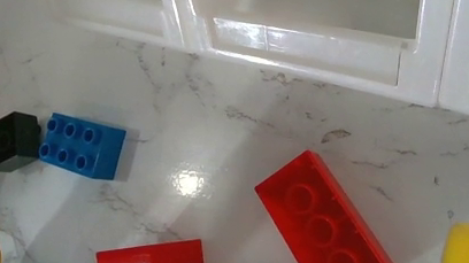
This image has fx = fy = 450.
Q: Of the two upright gridlines in a rule-of-thirds overlay, which one, left or right, is closer to the red brick near 327,233? Answer in JSON.
A: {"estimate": "right"}
Q: If image x increased to the left instead, would the x of the red brick near 327,233 minus the x of the marble be negative or positive? Answer in JSON.
A: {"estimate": "negative"}
Q: Turn the image a quarter turn counterclockwise. Which of the red brick near 327,233 or the marble would then be further left? Answer in JSON.
A: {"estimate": "the marble"}
Q: If you slide a card upward over the picture from the bottom, which of the marble or the red brick near 327,233 disappears sooner? Answer in JSON.
A: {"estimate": "the red brick"}
